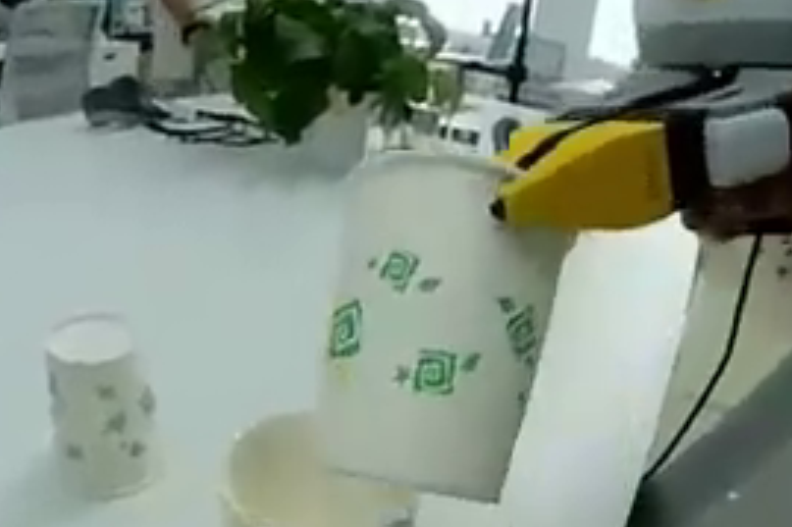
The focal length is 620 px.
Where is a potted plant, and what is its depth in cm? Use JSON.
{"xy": [325, 63], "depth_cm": 81.9}
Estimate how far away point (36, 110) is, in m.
2.16
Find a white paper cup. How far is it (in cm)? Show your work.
Position in the image: (443, 289)
Edge pixels: (410, 488), (470, 158)
Size in pixels = √((470 - 410)² + (488 - 158)²) = 335 px
True size ≈ 8.5 cm
Depth = focal length · true size / size in pixels = 620 · 8.5 / 335 = 15.7 cm
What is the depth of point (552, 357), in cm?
51.6
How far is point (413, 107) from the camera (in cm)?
88.3
